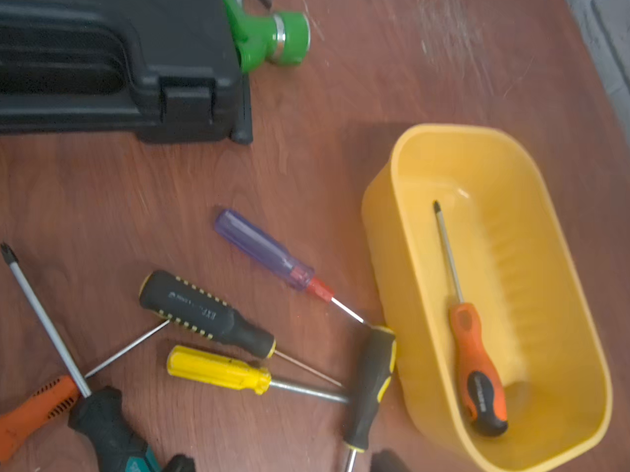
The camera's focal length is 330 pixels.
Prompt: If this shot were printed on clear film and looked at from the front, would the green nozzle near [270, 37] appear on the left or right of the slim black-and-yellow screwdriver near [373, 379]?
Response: left

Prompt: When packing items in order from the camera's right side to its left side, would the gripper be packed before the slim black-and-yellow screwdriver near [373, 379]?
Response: no

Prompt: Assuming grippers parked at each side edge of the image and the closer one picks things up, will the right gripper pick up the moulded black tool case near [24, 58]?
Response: no

